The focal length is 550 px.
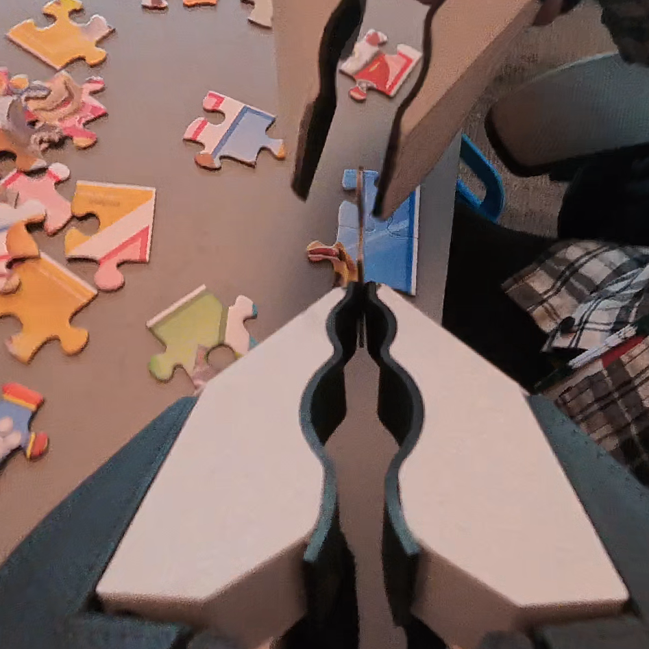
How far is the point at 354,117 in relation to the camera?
29.4cm

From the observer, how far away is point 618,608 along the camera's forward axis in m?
0.059

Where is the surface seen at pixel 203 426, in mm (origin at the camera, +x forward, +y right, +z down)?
(90, -19, 16)

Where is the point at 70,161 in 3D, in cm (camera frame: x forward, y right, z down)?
(26.5, -11.3, -7.4)

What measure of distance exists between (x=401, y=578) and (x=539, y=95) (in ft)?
1.511

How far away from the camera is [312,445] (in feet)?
0.281

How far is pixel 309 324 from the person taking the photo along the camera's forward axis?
0.116 metres

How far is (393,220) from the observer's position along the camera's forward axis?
27.0 centimetres

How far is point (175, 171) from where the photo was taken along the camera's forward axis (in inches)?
10.58

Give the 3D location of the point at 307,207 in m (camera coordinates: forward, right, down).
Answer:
(0.269, -0.006, -0.056)

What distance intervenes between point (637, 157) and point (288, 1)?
40.2 centimetres

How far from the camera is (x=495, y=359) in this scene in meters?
0.376

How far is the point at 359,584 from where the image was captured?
20.3 centimetres

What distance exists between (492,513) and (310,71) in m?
0.119

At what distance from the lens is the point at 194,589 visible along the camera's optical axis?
0.065 metres
